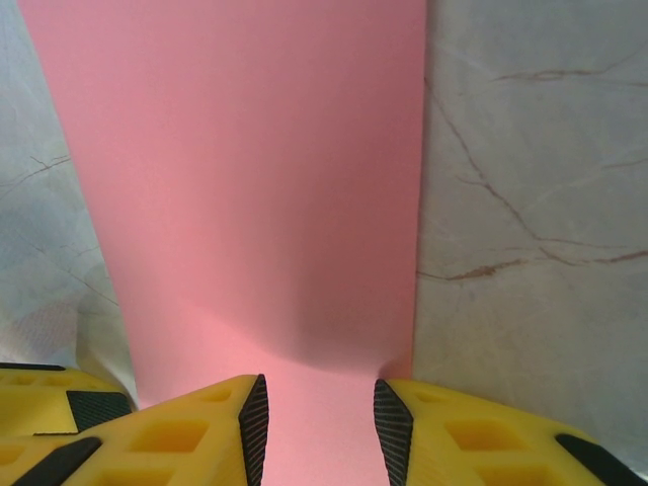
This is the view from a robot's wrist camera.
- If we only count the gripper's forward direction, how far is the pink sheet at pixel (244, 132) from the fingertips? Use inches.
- 0.6 inches
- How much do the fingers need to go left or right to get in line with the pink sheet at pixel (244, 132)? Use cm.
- left: 1.7 centimetres
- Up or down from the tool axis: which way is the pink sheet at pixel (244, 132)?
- up
